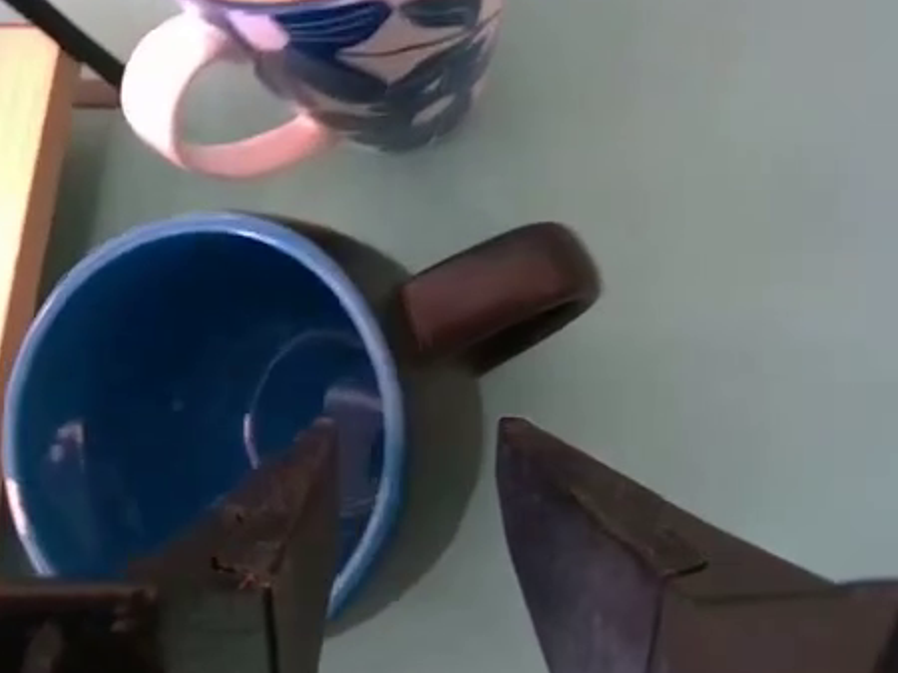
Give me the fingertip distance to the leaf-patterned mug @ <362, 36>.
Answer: roughly 0.089 m
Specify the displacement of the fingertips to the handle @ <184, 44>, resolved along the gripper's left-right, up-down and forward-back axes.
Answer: 0.050 m to the left, 0.067 m up and 0.063 m forward
